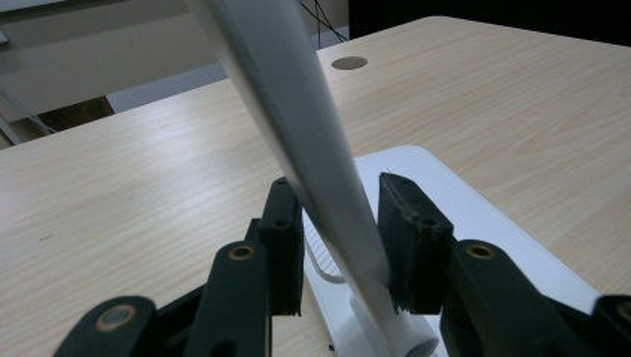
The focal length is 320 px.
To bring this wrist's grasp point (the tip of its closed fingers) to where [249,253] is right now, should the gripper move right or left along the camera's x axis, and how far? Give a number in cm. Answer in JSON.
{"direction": "left", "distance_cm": 2.4}

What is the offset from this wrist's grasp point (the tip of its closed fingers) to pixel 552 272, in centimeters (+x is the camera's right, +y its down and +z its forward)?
(10.8, 3.9, 4.4)

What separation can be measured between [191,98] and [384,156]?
0.283 m

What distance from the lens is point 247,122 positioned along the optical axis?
13.55 inches

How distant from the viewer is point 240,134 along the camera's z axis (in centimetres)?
32.7

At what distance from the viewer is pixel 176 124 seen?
362mm

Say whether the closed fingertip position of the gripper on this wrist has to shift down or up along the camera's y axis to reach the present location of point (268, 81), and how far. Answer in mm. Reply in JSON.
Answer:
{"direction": "up", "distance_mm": 21}

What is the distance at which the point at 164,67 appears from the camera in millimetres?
1439

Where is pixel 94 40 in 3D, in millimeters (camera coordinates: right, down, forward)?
(-864, -542, 1256)

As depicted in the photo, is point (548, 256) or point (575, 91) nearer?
point (548, 256)

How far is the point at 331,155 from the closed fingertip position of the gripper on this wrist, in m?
0.058

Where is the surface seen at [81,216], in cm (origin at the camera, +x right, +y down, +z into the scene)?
(-18.6, 3.0, 25.5)

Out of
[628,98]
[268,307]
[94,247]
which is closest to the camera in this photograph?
[268,307]

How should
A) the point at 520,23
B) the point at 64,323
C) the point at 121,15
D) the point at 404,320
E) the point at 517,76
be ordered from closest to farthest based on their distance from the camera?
the point at 404,320, the point at 64,323, the point at 517,76, the point at 520,23, the point at 121,15

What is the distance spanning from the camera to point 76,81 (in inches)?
51.27

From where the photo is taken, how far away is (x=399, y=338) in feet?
0.300

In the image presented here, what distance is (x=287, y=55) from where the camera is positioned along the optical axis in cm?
4.5

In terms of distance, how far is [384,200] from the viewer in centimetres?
9.6

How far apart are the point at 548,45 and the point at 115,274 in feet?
1.743

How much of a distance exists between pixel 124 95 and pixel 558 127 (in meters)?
2.336

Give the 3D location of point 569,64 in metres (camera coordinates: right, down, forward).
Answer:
(0.287, -0.129, 0.361)

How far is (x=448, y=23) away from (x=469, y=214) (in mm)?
462

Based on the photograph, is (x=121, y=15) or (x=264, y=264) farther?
(x=121, y=15)

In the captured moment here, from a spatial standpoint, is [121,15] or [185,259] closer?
[185,259]

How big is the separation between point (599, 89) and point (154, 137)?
1.483ft

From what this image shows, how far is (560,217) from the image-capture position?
0.200m

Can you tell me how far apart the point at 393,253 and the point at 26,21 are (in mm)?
1580
